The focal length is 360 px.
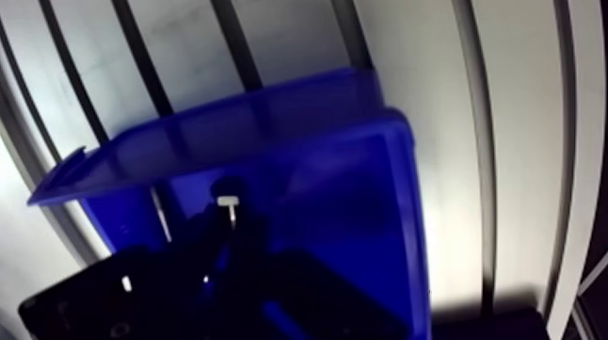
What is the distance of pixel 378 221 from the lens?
0.595 ft

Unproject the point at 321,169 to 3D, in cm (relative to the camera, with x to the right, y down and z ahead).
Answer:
(0.8, 0.0, 17.4)

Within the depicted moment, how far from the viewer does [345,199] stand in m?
0.18

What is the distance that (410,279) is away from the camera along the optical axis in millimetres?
112

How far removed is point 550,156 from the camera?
0.510 feet

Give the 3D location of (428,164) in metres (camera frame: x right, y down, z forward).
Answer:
(0.061, -0.003, 0.169)

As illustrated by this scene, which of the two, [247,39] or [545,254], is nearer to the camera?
[247,39]

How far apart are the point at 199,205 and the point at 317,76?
9.7cm

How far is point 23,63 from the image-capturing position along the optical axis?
0.17 meters

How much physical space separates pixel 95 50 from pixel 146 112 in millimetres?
46

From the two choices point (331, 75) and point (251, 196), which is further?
point (251, 196)

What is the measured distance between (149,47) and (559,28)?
19.9cm

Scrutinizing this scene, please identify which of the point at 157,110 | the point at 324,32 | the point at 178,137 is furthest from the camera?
the point at 157,110

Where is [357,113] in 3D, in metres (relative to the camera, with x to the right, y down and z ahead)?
(0.014, -0.015, 0.095)

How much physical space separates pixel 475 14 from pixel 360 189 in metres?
0.10

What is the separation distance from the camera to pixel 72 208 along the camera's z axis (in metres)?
0.22

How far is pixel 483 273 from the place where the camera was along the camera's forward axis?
0.21 meters

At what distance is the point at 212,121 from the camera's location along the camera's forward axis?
0.433ft

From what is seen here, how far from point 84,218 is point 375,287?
0.20 metres

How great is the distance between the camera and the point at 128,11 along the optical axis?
15.5 cm

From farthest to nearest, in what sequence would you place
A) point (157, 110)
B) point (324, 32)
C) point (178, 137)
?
point (157, 110) > point (324, 32) > point (178, 137)

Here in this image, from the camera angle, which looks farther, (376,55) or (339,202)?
(339,202)
